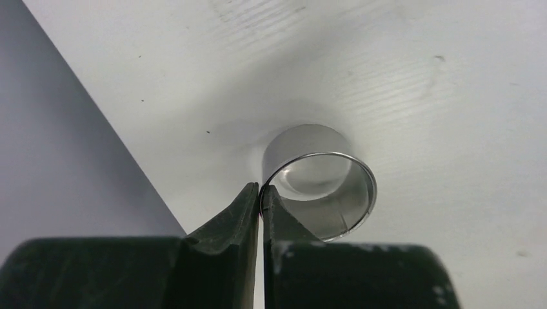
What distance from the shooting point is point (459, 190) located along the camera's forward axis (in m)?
0.172

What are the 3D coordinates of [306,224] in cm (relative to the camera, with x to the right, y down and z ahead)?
(2.0, 4.0, 16.6)

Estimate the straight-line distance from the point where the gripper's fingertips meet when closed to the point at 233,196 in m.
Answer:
0.056

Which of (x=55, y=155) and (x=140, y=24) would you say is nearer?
(x=140, y=24)

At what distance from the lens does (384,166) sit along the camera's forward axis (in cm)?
17.2

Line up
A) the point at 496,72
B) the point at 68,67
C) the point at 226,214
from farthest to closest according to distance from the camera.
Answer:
the point at 68,67, the point at 496,72, the point at 226,214

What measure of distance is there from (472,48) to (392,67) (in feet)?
0.122

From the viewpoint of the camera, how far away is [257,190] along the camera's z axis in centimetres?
13.5

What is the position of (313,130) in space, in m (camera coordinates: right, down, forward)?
(0.024, -0.016, 0.159)

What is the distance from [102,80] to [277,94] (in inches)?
4.24

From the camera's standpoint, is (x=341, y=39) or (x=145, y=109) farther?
(x=145, y=109)

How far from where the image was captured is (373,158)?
170 millimetres

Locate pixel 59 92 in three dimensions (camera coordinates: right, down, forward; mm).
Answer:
(-135, -42, 174)

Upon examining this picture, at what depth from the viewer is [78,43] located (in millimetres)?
160

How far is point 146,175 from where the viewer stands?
20.0 cm

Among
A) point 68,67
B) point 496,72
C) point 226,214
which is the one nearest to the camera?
point 226,214

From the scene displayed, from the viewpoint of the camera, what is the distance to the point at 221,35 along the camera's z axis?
0.147m

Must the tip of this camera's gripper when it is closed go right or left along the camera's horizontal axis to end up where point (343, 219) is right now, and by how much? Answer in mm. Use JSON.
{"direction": "right", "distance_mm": 48}

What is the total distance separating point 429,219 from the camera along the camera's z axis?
186mm

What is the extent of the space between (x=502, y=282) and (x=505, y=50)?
0.560ft

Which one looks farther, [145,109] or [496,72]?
[145,109]

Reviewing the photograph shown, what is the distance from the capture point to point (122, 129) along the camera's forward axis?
7.26 inches

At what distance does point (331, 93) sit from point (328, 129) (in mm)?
21

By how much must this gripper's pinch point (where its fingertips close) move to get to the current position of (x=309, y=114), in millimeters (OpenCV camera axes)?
(27, -42, 12)

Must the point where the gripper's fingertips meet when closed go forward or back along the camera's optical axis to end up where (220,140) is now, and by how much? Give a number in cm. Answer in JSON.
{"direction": "forward", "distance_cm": 2.9}

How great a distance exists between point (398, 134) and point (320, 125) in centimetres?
4.5

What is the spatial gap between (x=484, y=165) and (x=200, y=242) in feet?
0.557
